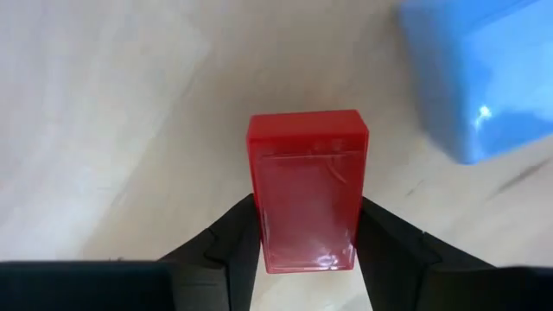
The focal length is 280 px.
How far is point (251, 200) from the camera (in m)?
0.10
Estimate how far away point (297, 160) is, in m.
0.08
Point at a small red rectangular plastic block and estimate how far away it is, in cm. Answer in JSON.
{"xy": [308, 146], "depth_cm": 7.9}
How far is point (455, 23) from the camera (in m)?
0.08
